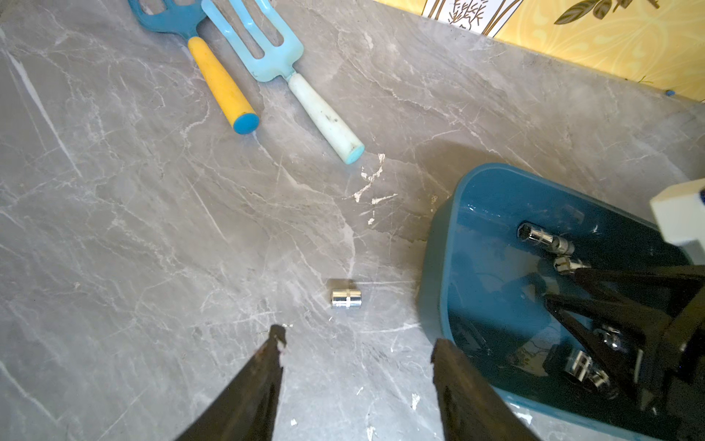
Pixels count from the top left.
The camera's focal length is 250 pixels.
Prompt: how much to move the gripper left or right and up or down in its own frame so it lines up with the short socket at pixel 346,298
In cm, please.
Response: left by 0.6 cm, then down by 6.4 cm

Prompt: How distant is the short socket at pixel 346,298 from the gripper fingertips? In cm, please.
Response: 11.2 cm

